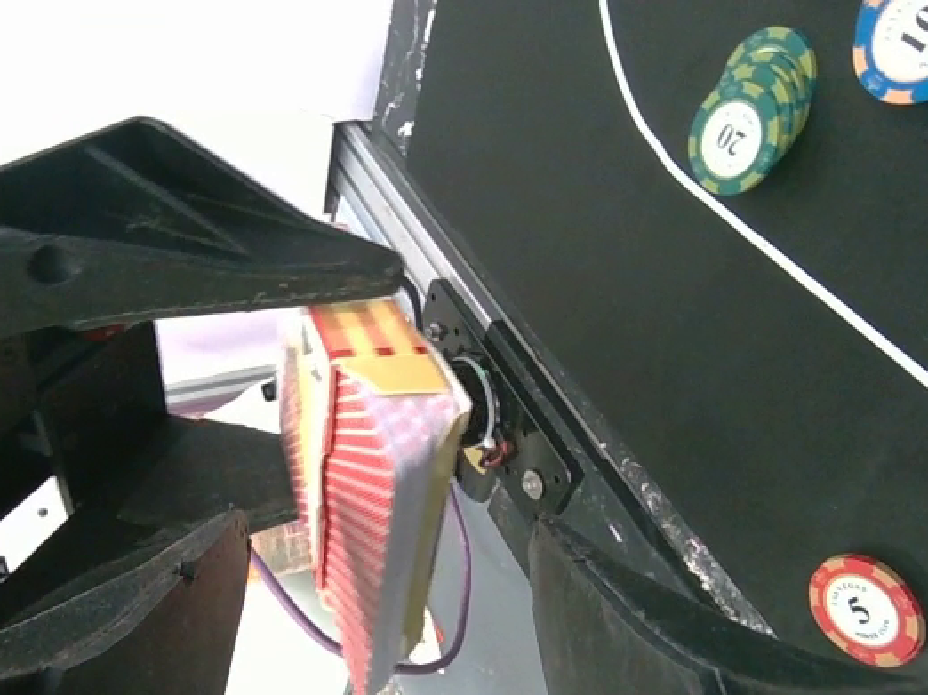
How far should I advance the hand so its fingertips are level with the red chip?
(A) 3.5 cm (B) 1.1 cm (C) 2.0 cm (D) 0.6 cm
(A)
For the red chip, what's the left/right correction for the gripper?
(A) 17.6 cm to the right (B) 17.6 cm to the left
(A)
